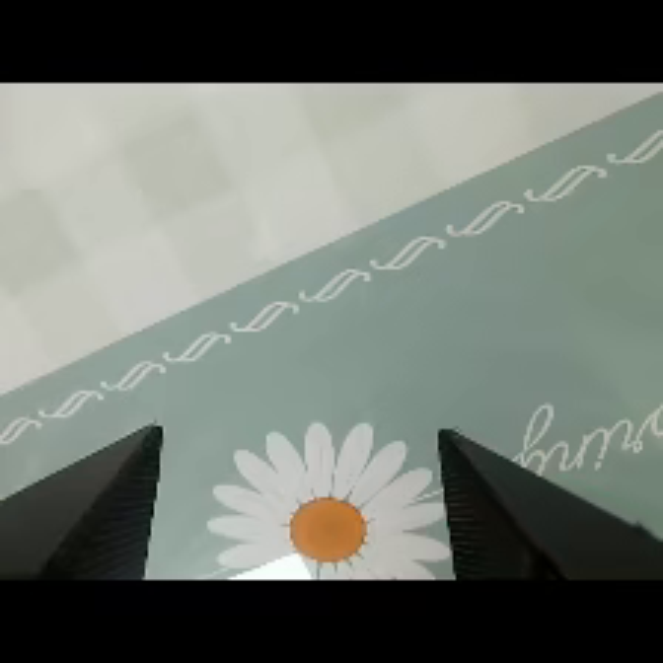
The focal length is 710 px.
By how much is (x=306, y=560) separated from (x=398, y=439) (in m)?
0.083

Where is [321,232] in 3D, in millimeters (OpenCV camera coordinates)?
(5, -48, 312)

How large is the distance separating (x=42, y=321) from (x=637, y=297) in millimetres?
270

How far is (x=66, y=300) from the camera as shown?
32.8 cm

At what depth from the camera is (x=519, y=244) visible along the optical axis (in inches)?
12.17

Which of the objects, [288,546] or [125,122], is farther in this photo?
[288,546]

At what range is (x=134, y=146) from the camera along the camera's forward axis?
0.995 feet

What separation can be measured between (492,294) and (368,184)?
0.074 meters

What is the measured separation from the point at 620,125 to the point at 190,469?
0.813 feet

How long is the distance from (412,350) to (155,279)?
12.2 cm

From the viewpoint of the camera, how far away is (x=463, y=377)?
1.084 feet

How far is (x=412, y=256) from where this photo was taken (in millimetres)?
313

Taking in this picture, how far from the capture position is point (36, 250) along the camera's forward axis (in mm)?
321

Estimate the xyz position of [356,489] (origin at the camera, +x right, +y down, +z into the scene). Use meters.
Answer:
(0.024, 0.073, 0.351)

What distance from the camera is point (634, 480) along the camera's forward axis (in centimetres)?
34.3

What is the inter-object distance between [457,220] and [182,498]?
19.1cm

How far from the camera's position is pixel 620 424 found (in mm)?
334

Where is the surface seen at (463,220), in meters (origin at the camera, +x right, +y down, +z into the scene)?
(0.067, -0.053, 0.307)

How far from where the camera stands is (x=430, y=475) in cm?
34.7
